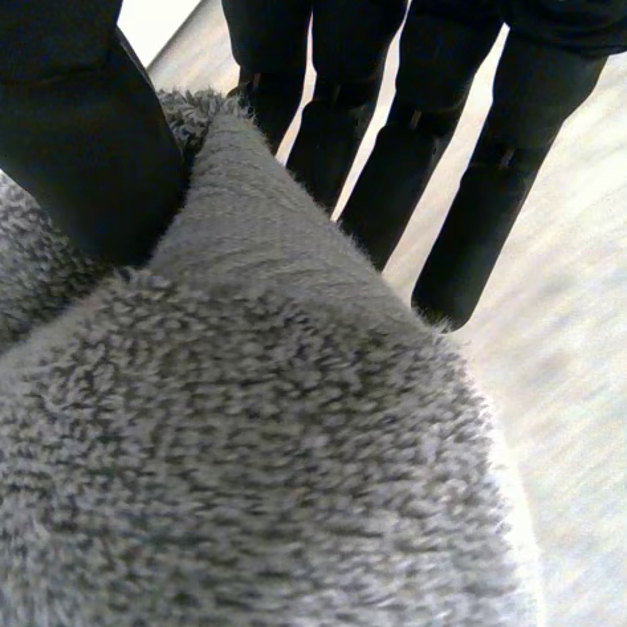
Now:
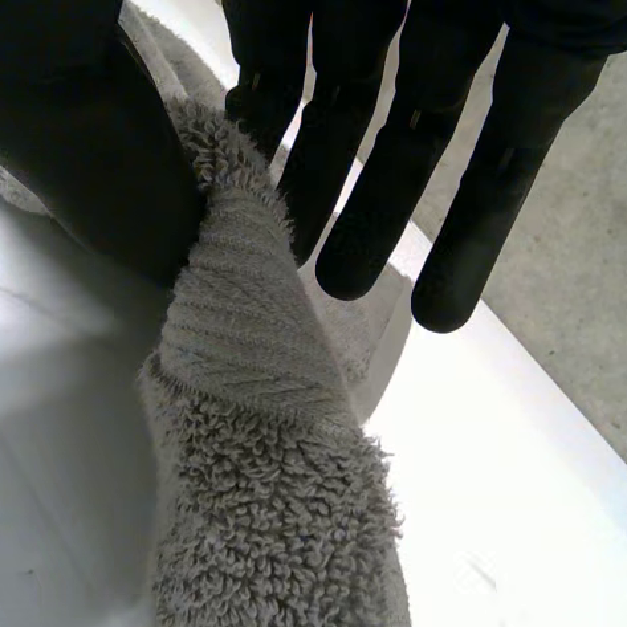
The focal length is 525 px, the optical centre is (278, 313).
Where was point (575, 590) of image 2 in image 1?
out of view
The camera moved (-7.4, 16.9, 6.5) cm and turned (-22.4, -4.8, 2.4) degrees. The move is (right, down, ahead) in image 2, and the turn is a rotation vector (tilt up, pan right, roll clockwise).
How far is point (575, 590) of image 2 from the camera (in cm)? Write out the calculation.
Same point in image 1: out of view, so can't triangulate
Depth ≈ 28.3 cm
